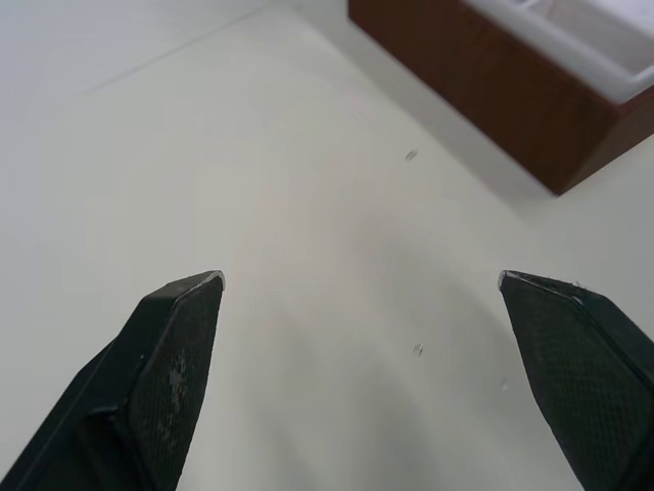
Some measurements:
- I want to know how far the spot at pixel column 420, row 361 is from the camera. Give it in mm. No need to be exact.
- Estimated at 140 mm.
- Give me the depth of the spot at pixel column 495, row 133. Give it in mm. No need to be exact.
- That's 195 mm.
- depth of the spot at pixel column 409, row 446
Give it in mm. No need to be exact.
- 126 mm from the camera.
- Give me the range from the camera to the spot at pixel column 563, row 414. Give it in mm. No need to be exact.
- I'd say 75 mm.
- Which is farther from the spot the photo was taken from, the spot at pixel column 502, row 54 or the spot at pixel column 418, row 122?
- The spot at pixel column 418, row 122 is the more distant one.
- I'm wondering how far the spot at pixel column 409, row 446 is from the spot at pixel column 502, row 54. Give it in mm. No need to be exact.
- approx 156 mm
